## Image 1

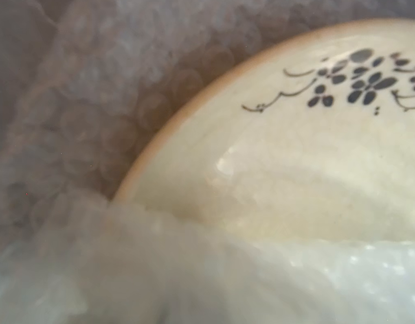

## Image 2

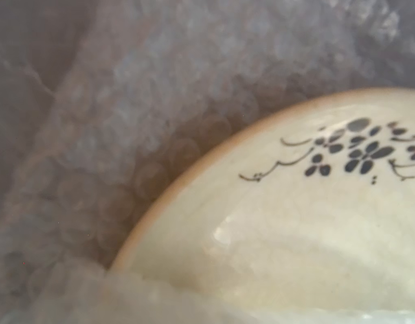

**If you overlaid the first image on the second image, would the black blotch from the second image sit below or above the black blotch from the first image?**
below

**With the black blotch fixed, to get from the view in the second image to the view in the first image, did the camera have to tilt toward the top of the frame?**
no

